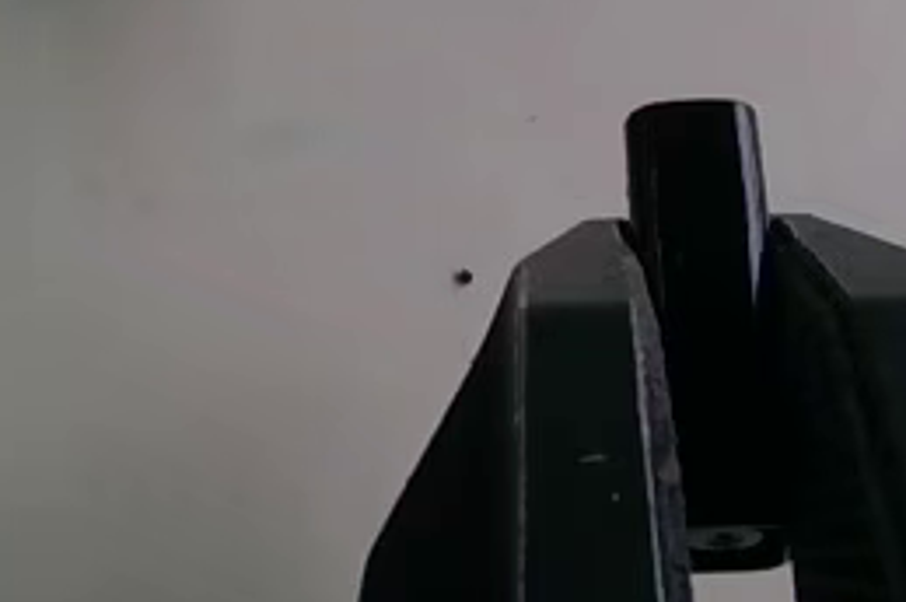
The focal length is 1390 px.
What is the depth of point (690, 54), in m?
0.171
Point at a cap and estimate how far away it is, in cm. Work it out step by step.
Position in the image: (701, 225)
Opposite edges: (690, 99), (729, 566)
Size in pixels = √((729 − 690)² + (566 − 99)²) = 469 px
Physical size ≈ 3.2 cm
Distance = focal length × physical size / size in pixels = 1390 × 3.2 / 469 = 9.5 cm
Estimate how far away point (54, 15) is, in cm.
16.4
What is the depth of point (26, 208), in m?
0.148
